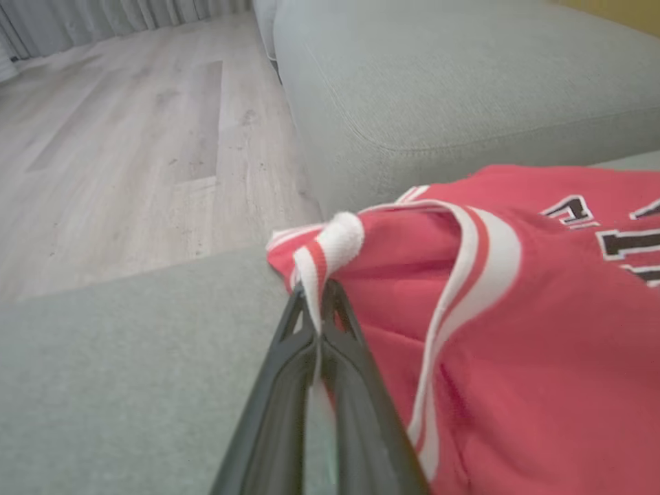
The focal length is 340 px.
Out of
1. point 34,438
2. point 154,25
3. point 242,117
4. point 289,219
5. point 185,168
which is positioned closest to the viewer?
point 34,438

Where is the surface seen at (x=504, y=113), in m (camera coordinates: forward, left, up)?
(0.387, -0.196, 0.151)

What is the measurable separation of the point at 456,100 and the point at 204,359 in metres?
0.39

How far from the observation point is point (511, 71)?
1.403 ft

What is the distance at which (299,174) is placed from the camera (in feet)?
3.12

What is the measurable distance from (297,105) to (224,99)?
2.811ft

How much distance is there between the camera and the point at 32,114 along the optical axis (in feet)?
5.19

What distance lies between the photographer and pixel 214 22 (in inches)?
101.84

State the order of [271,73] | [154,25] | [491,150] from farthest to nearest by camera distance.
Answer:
[154,25] → [271,73] → [491,150]

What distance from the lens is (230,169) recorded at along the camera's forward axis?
101.2 centimetres

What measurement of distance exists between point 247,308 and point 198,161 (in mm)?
1004

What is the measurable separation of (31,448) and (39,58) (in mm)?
3605

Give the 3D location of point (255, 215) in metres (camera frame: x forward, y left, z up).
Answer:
(0.847, 0.188, 0.080)

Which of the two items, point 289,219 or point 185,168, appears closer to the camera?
point 289,219

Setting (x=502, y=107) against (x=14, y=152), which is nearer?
(x=502, y=107)

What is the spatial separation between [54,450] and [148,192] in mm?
959

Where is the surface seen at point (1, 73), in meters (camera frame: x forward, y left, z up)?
(2.055, 2.150, 1.149)

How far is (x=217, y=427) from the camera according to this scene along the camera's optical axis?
0.453 feet

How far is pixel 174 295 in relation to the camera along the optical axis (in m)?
0.21

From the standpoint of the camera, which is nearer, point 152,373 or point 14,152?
point 152,373

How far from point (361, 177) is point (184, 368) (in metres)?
0.31

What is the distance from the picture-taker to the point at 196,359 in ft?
0.55

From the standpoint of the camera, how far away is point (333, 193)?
0.48m
